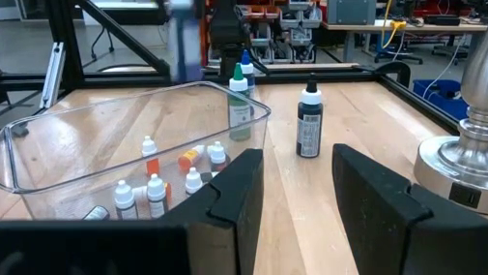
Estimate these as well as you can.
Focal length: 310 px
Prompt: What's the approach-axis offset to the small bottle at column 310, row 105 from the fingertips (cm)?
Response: 29.0 centimetres

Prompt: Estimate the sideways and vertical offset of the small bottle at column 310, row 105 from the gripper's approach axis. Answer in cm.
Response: 4.6 centimetres right, 9.3 centimetres down

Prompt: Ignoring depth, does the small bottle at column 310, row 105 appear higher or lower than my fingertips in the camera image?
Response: higher

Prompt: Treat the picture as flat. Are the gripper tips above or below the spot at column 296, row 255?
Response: above

